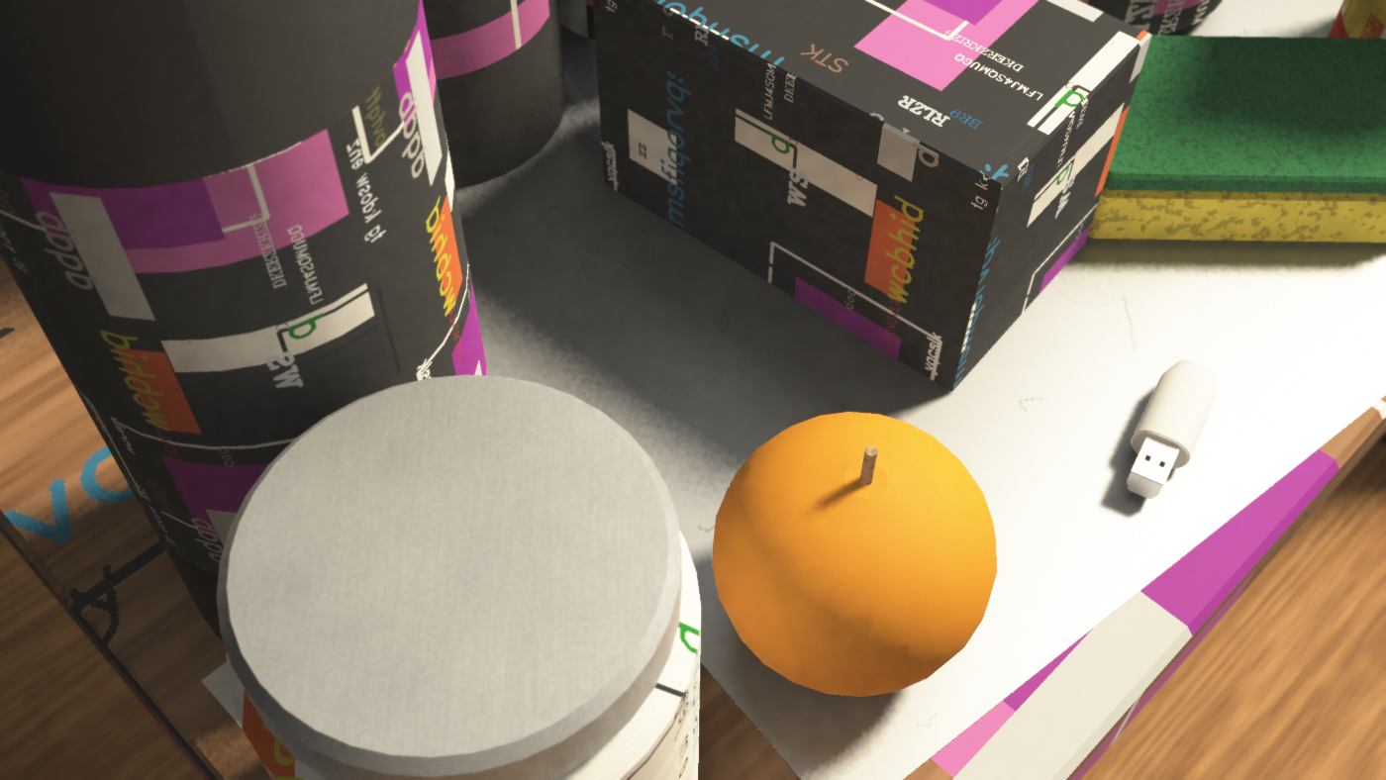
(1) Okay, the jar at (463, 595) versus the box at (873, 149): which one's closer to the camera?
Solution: the jar
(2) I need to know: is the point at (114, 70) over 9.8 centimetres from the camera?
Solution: Yes.
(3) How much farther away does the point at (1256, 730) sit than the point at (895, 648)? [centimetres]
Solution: By about 98.0 centimetres.
